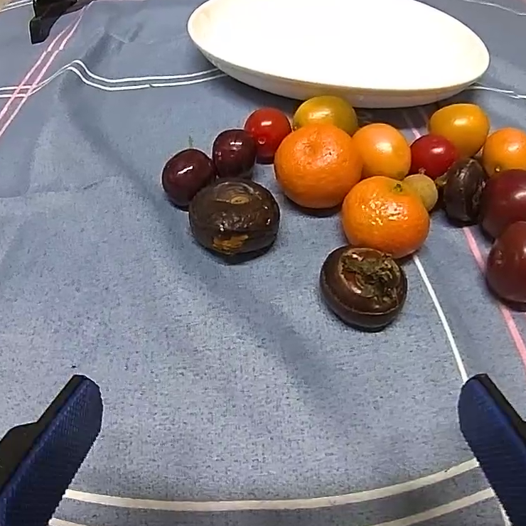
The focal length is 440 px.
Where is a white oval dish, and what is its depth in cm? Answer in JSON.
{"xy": [297, 40], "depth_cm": 35.6}
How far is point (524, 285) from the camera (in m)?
0.18
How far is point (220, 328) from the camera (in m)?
0.18
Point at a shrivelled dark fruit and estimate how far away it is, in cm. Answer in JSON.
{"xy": [360, 281], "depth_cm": 17.6}
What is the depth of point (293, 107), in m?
0.29
